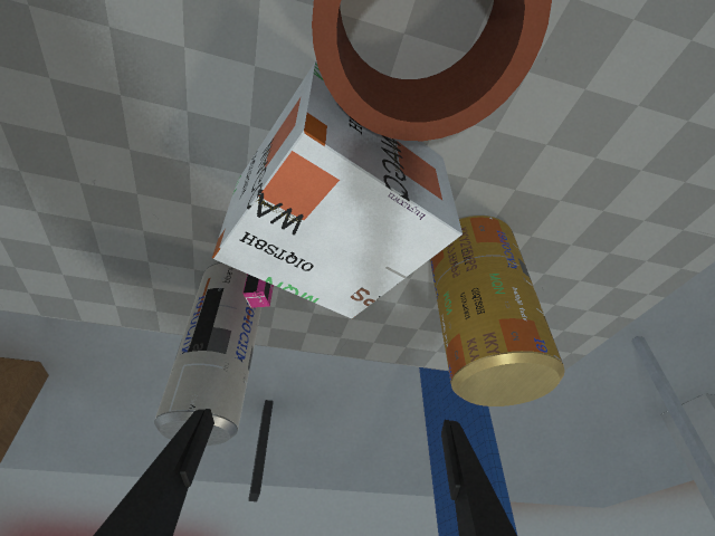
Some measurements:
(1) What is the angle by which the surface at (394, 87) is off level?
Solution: 90°
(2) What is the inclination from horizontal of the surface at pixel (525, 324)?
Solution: 90°
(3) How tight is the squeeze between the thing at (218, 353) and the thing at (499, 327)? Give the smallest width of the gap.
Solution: 5.6 inches
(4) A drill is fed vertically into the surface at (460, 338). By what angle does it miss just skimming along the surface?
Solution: 0°
